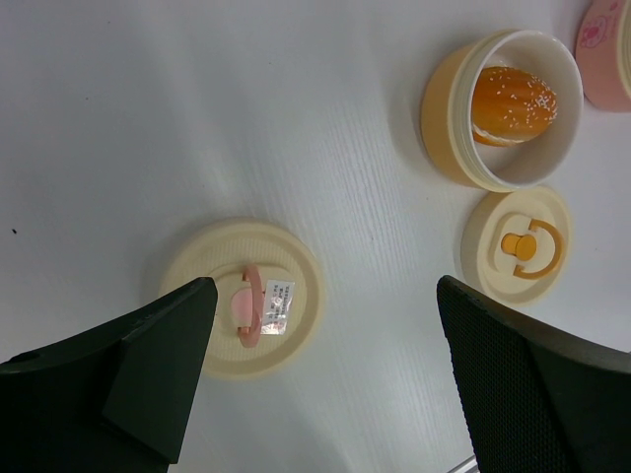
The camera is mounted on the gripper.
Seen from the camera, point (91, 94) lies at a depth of 0.224 meters.
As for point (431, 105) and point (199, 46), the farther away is point (431, 105).
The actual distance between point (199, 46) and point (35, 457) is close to 0.237 meters.
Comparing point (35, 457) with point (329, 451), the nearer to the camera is point (35, 457).
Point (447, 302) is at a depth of 0.137 meters.
